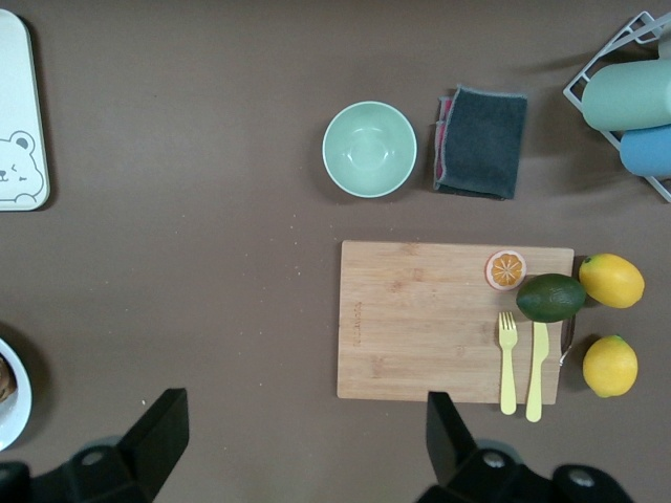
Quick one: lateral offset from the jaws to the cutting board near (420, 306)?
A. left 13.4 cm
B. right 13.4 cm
B
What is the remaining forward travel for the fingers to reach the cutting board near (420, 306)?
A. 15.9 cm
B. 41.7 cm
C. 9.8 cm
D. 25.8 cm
B
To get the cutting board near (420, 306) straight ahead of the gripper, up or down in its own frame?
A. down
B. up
A
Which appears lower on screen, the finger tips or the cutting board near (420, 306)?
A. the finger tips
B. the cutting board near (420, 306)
A
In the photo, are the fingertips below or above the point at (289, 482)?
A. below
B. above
B
